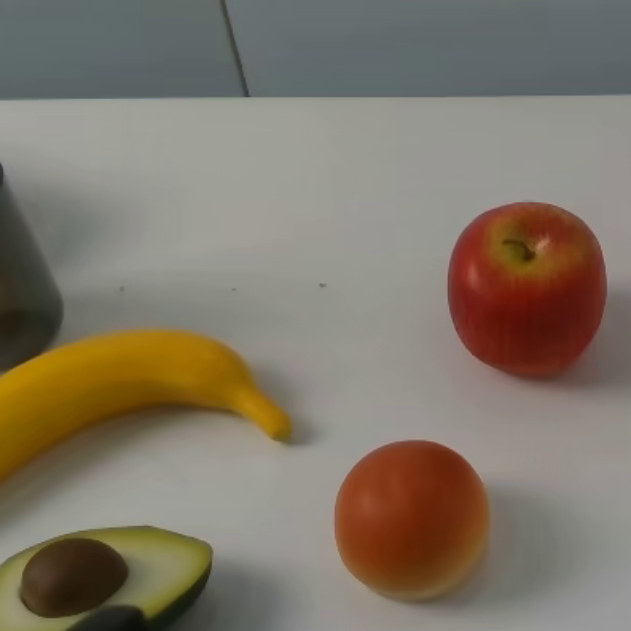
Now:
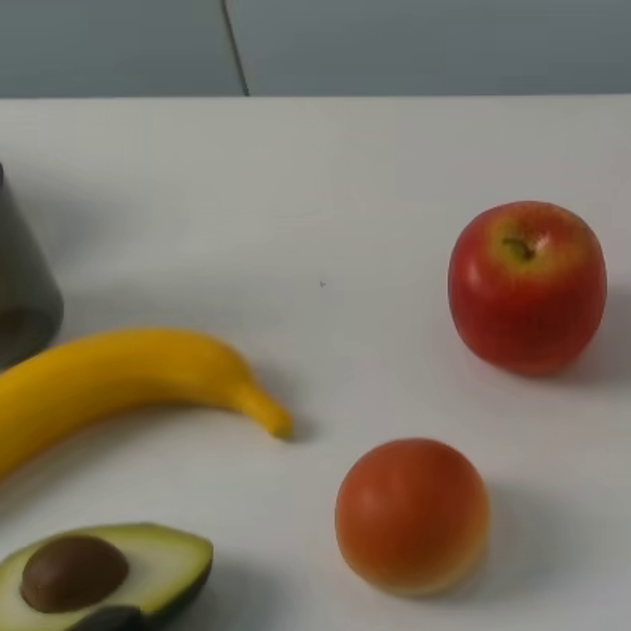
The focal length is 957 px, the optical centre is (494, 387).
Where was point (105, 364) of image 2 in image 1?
[104, 366]
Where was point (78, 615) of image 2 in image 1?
[78, 617]
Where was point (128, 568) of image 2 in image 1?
[127, 571]
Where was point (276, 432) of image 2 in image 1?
[275, 435]
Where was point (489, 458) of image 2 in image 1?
[489, 460]
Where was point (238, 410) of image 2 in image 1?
[237, 412]
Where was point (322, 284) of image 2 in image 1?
[322, 286]
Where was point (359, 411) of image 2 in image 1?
[358, 414]
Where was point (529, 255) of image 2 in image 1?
[529, 256]
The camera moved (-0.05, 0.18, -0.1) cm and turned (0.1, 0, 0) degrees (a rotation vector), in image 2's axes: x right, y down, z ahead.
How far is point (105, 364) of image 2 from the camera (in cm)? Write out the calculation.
Same point in image 1: (104, 366)
Lens distortion: small
With the camera's turn undone = (104, 366) rotated by (-0.1, 0, 0) degrees = (104, 368)
Shift in y = 368 - 364 = 4 px, too small to triangulate
Estimated depth ≈ 46.2 cm
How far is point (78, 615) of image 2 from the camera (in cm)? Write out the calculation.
Same point in image 1: (78, 617)
Lens distortion: too large to triangulate
Estimated depth ≈ 36.7 cm
